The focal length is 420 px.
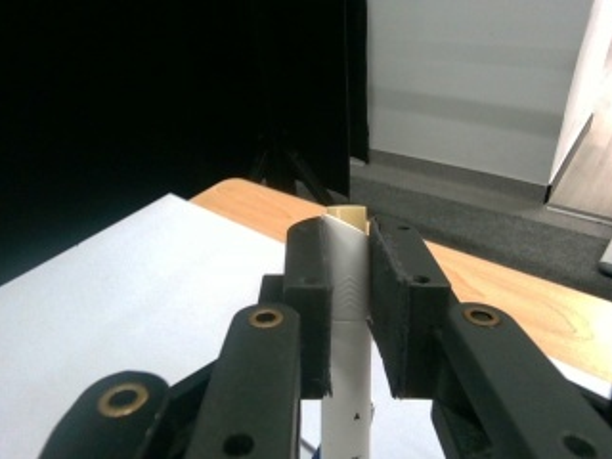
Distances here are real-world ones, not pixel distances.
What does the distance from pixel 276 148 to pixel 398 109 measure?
1.868ft

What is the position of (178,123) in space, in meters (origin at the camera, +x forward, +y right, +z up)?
(1.050, -0.320, 0.268)

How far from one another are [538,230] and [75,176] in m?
1.342

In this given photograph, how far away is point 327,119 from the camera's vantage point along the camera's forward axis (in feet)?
4.410

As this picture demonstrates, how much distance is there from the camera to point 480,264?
1.257 feet

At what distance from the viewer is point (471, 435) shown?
0.214 feet

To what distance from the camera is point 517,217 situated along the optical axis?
4.673ft

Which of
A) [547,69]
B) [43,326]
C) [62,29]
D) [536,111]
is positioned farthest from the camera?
[536,111]

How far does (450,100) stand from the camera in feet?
4.924

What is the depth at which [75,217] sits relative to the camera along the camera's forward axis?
876 mm

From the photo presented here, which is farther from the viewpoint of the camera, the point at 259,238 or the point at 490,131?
the point at 490,131

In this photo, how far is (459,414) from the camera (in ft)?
0.228

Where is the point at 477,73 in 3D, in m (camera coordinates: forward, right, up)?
(1.394, 0.580, 0.528)

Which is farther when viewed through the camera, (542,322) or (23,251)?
(23,251)

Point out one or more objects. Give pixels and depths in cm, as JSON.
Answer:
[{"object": "stick", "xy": [347, 316], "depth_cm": 9.3}]

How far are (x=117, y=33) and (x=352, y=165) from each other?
1.175 metres

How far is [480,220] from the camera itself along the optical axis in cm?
143.4

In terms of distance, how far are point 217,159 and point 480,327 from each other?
3.912 feet
